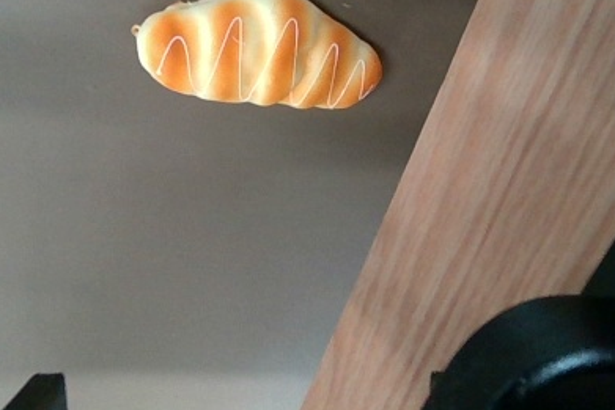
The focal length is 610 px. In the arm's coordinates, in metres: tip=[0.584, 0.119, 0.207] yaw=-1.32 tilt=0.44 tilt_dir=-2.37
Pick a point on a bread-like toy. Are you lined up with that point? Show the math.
Bread-like toy: pixel (260, 46)
Where the gripper would land: (182, 86)
Offset right in the picture ≈ 0.039 m
Offset up in the picture ≈ 0.020 m
Picture right, in the arm's axes = (cos(yaw), sin(yaw)) = (cos(-1.32), sin(-1.32)) = (0.248, -0.969)
Picture up, in the arm's axes = (-sin(yaw), cos(yaw)) = (0.969, 0.248)
Move = offset right × picture right + offset up × picture up = 0.039 × (0.248, -0.969) + 0.020 × (0.969, 0.248) = (0.029, -0.033) m
New position = tip + move = (0.584, 0.119) + (0.029, -0.033) = (0.613, 0.086) m
Length of the move = √(0.029² + (-0.033)²) = 0.044 m
Lined up (within 0.02 m)? 0.044 ≥ 0.02, so no
